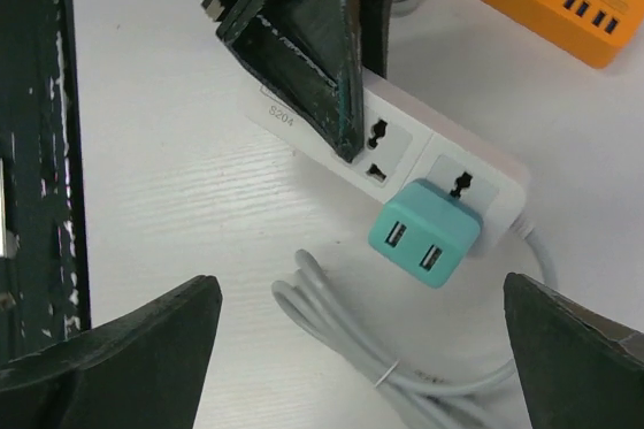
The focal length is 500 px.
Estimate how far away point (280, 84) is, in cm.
24.2
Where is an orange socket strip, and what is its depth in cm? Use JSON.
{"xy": [584, 9], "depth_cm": 32.7}
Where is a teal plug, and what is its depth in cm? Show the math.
Position in the image: (426, 230)
Edges: (386, 205), (464, 258)
Size in pixels = √((464 − 386)² + (258 − 205)²) = 94 px
Physical size ≈ 4.0 cm
Depth = focal length × physical size / size in pixels = 500 × 4.0 / 94 = 21.3 cm
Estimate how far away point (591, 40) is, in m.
0.327
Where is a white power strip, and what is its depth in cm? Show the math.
Position in the image: (422, 147)
Edges: (359, 187), (413, 98)
Size in pixels = √((413 − 359)² + (187 − 98)²) = 104 px
Physical size ≈ 5.3 cm
Depth = focal length × physical size / size in pixels = 500 × 5.3 / 104 = 25.5 cm
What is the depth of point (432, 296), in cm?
32.7
